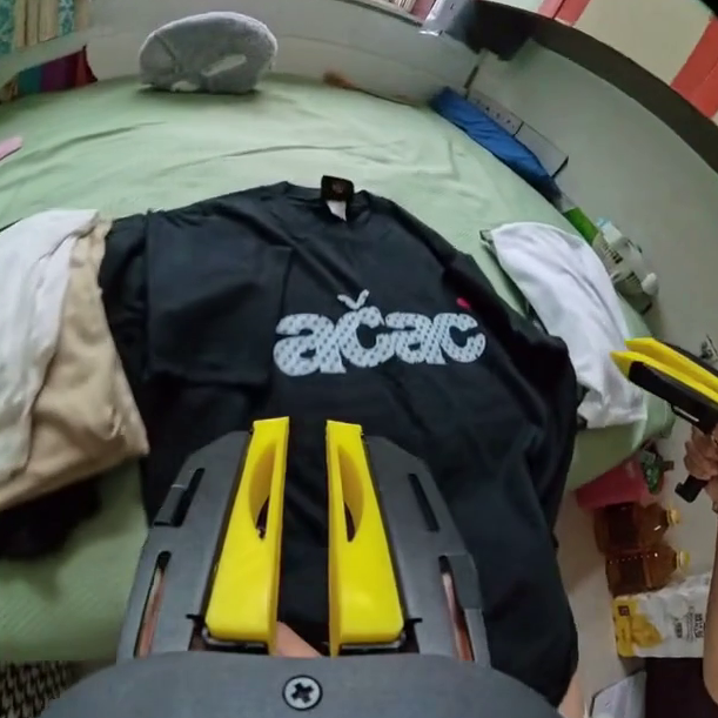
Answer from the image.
Q: What depth does the camera see the point at (535,335) at (meters)? Answer in JSON.
A: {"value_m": 0.509}
Q: What depth does the camera see the point at (179,331) at (meters)? Answer in JSON.
A: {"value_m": 0.302}
Q: What depth does the camera see the point at (349,152) at (meters)? Answer in JSON.
A: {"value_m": 0.796}
Q: What depth does the camera see the point at (60,196) at (meters)? Answer in JSON.
A: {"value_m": 0.419}
Q: What depth does the camera see the point at (421,228) at (meters)? Answer in JSON.
A: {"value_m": 0.617}
Q: What depth does the camera see the point at (522,206) at (meters)? Answer in JSON.
A: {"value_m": 1.033}
